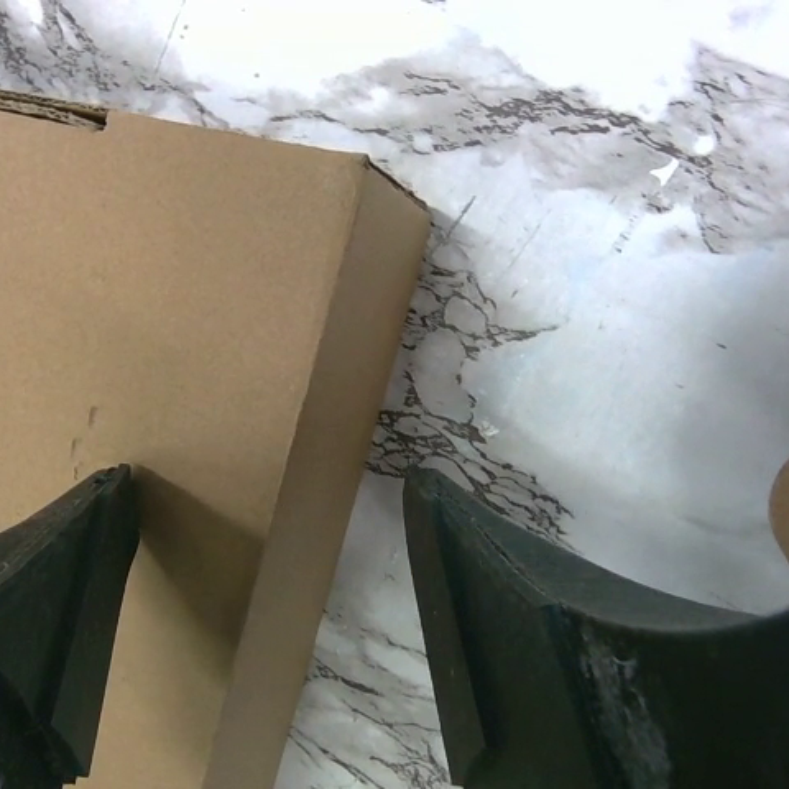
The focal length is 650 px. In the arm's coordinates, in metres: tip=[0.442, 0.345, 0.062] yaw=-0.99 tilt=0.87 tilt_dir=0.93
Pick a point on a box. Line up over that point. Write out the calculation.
Box: pixel (56, 291)
Where the gripper would land: (275, 483)
Offset right in the picture: about -0.046 m
Offset up in the picture: about 0.045 m
Picture right, in the arm's axes = (cos(yaw), sin(yaw)) = (cos(-0.99), sin(-0.99)) = (0.549, -0.836)
Picture up, in the arm's axes = (-sin(yaw), cos(yaw)) = (0.836, 0.549)
Move = offset right * picture right + offset up * picture up = -0.046 * (0.549, -0.836) + 0.045 * (0.836, 0.549) = (0.012, 0.063) m
Target = tip + move = (0.442, 0.345) + (0.012, 0.063) = (0.454, 0.408) m
Distance to move = sqrt(0.012^2 + 0.063^2) = 0.064 m
Lined up to begin with (within 0.02 m)? 0.064 >= 0.02, so no
